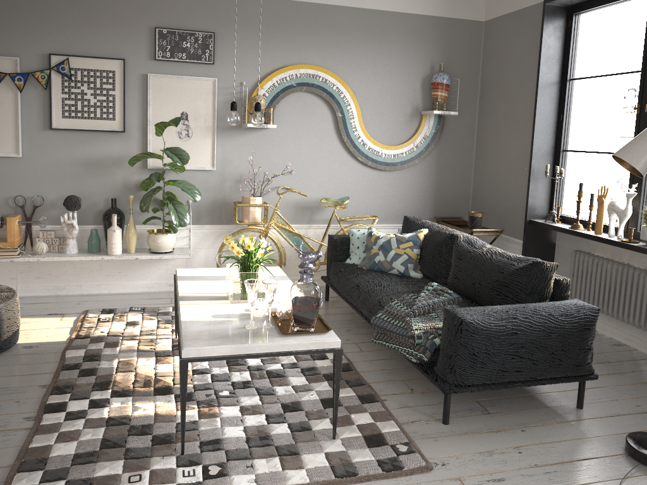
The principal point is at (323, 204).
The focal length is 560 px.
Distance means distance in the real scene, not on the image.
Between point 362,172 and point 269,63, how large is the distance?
134cm

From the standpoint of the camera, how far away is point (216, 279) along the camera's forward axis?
11.5 feet

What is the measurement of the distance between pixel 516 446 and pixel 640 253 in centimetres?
209

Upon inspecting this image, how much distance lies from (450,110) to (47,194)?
148 inches

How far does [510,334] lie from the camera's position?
9.14 ft

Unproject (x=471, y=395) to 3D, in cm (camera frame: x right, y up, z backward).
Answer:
(84, -109, -318)

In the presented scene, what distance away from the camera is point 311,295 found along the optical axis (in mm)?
2608

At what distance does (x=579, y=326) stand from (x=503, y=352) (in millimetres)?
471

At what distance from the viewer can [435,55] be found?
5426 mm

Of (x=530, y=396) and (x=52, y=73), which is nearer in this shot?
(x=530, y=396)

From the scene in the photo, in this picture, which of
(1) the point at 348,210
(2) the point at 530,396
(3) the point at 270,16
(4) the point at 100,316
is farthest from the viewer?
(1) the point at 348,210

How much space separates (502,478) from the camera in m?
2.41

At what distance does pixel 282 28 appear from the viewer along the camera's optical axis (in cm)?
499

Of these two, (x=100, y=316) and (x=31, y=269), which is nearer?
(x=100, y=316)

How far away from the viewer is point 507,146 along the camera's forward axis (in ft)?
16.9

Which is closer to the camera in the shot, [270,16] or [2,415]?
[2,415]

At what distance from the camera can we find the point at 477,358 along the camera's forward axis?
2.76 meters

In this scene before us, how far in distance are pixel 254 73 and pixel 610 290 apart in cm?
340

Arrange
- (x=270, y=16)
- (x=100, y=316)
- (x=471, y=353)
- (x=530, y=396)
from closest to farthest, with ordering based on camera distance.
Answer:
(x=471, y=353) < (x=530, y=396) < (x=100, y=316) < (x=270, y=16)

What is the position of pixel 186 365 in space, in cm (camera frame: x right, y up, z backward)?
(-58, -69, -239)

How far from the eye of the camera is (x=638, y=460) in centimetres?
257

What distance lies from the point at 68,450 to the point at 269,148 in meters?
3.16

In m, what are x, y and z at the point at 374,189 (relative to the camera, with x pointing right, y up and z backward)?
(0.49, 0.14, -5.43)
